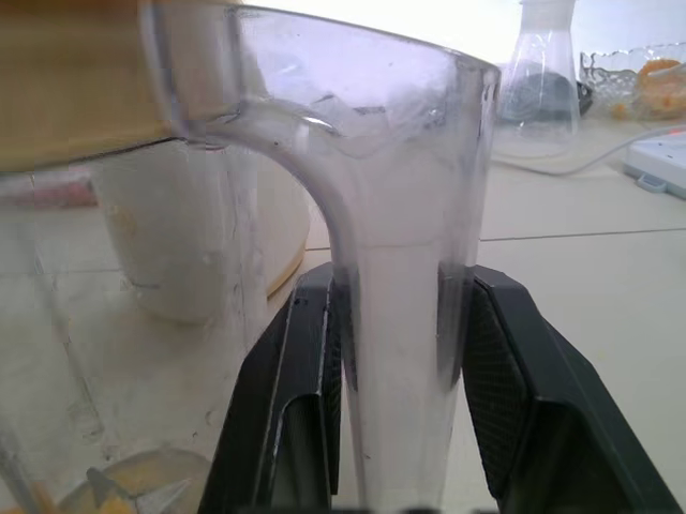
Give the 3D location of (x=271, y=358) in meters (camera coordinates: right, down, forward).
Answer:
(-0.010, 0.016, 0.064)

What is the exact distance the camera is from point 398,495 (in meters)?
0.095

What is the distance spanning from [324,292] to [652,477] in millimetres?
53

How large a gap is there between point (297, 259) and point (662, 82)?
58.0cm

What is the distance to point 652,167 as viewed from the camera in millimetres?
367

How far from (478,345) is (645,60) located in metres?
0.684

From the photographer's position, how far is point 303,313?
70 mm

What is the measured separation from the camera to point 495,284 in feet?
0.248

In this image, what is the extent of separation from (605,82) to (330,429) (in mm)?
639

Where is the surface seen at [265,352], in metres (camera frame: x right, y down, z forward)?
(-0.011, 0.015, 0.064)

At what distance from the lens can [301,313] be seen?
7.0 centimetres

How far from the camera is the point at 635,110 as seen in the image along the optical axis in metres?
0.520

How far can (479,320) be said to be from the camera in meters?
0.074

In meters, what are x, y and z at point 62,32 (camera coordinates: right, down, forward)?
(-0.045, -0.036, 0.067)

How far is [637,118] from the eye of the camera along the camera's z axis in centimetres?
52.0

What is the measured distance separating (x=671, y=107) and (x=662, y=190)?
231 millimetres

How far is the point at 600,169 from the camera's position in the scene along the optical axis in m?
0.409
